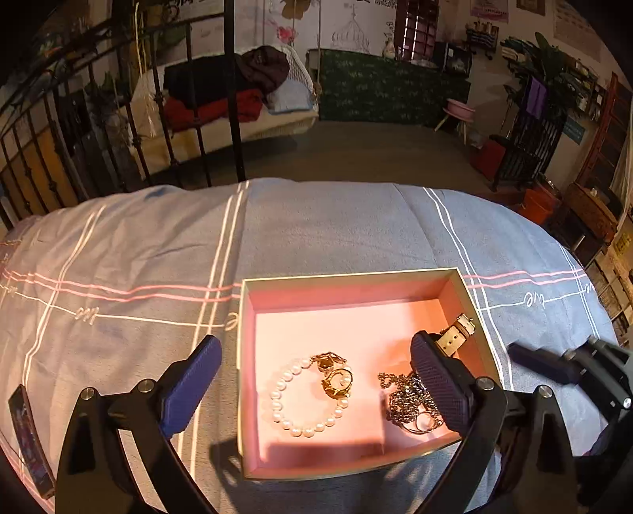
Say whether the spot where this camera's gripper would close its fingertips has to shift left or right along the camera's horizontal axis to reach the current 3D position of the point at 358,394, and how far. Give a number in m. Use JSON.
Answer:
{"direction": "right", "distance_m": 0.035}

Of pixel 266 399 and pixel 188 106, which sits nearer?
pixel 266 399

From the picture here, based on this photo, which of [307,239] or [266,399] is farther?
[307,239]

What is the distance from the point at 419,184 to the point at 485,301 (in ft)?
4.34

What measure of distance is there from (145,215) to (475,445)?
0.45m

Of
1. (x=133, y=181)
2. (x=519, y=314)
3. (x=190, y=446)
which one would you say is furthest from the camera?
(x=133, y=181)

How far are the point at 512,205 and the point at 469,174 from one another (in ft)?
1.57

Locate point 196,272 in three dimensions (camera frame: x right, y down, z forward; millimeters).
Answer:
(-143, 7, 264)

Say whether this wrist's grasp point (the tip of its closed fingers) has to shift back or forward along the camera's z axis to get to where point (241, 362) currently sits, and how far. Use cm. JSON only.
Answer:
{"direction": "forward", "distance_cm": 2.2}

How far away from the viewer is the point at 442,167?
5.110 feet

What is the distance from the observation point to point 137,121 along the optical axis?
929 millimetres

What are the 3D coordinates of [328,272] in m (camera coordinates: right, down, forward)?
(0.013, 0.006, 0.262)

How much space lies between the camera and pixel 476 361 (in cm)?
17.2

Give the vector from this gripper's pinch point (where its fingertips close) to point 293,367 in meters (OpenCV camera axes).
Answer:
(-0.019, 0.050, 0.060)

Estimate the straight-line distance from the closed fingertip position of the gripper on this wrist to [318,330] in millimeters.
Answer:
89

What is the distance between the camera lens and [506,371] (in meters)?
0.18

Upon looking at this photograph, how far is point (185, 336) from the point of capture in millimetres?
213

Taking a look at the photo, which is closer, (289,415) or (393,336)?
(289,415)

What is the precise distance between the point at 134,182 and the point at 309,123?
110.0 cm

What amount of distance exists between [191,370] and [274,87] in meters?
1.55

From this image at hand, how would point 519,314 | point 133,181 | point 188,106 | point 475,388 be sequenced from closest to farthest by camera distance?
1. point 475,388
2. point 519,314
3. point 188,106
4. point 133,181

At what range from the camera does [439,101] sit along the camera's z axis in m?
2.02

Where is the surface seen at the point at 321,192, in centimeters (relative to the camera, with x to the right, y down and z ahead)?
(0.7, -11.2, 35.9)

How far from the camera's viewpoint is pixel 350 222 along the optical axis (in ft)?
1.03

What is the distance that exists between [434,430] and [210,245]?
0.32 metres

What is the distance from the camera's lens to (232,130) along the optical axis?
68.3 cm

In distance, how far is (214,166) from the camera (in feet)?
4.32
